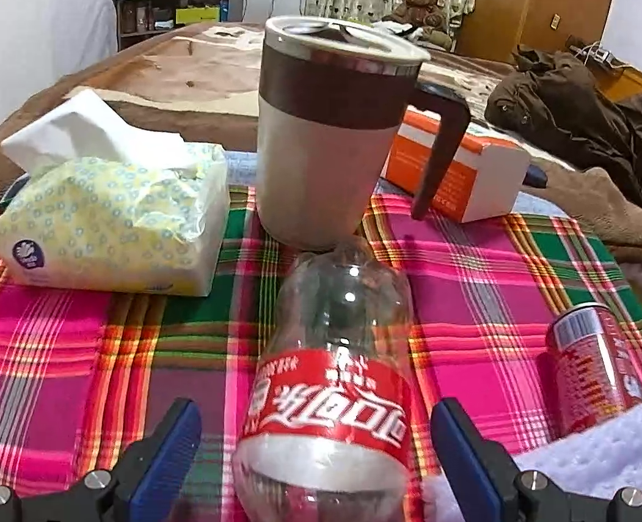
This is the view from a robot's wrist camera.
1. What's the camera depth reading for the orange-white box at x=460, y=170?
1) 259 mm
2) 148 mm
1
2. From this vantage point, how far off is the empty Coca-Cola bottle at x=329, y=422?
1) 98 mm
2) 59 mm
1
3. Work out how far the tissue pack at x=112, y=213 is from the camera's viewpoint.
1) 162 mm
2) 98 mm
1
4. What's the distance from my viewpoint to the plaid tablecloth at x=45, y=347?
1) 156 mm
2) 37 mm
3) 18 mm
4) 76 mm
1
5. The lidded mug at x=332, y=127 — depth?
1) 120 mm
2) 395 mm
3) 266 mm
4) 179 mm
4
